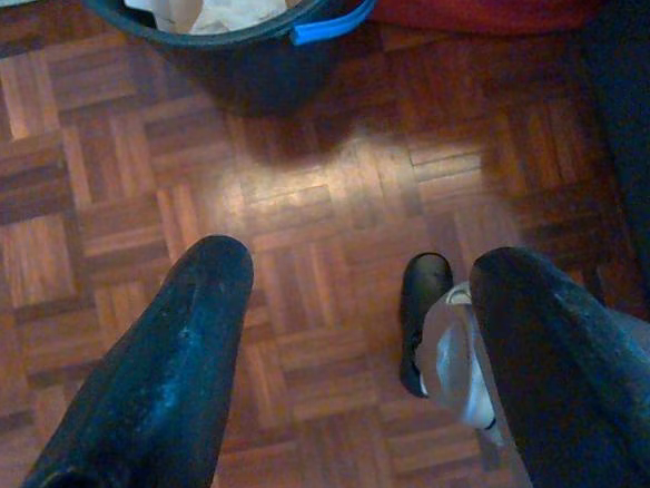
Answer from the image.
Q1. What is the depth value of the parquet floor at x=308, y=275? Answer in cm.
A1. 61.8

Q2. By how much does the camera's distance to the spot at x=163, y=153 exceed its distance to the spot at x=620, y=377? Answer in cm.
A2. 56.9

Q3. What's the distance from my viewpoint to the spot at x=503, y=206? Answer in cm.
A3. 60.3

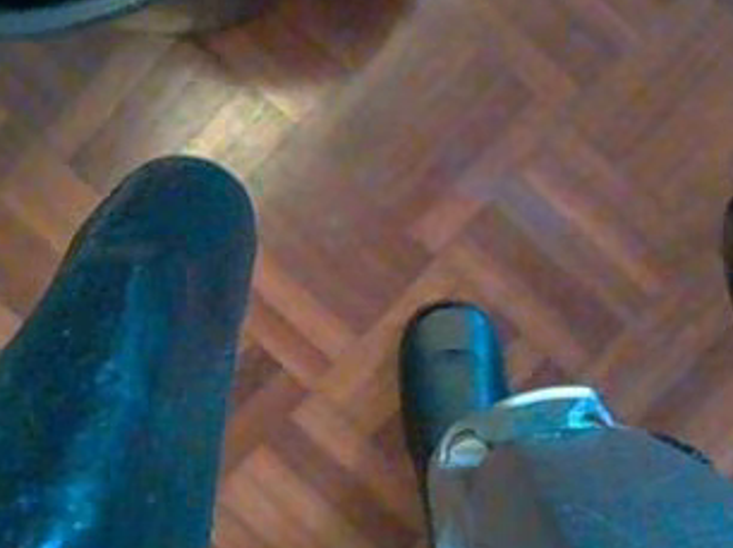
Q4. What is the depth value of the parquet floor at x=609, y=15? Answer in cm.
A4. 60.6

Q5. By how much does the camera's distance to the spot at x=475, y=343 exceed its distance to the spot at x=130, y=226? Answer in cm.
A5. 52.8

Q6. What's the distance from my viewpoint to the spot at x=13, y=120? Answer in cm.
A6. 64.4

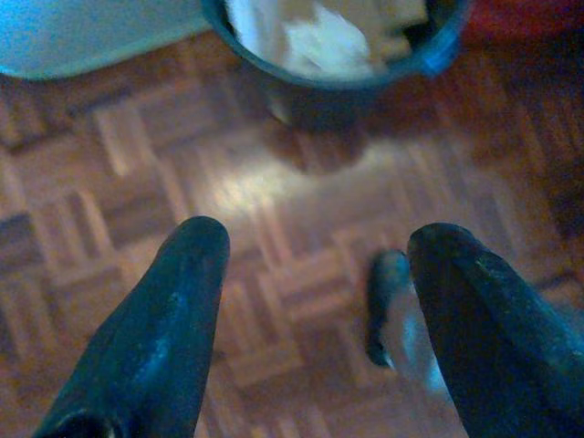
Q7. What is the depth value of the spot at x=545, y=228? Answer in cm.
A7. 61.2

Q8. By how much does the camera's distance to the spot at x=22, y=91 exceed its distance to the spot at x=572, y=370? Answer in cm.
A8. 57.3

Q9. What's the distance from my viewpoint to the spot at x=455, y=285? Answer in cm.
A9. 7.6

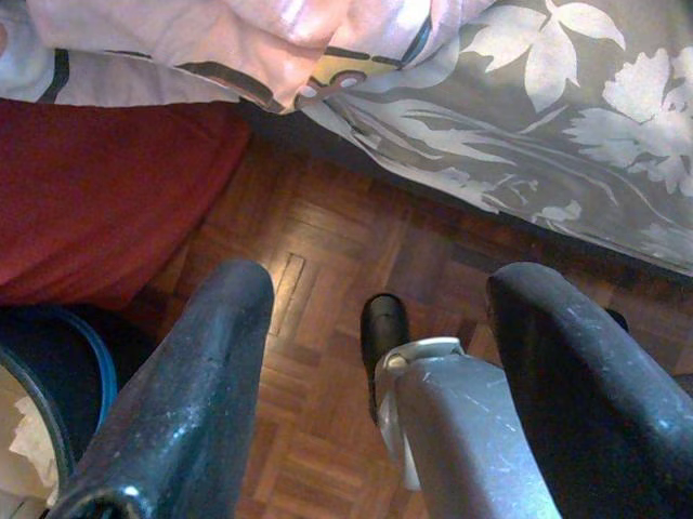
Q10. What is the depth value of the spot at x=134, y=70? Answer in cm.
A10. 28.7

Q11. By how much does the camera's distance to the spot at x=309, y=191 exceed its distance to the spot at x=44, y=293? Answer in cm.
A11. 17.9

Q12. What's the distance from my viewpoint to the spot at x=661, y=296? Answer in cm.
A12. 63.1

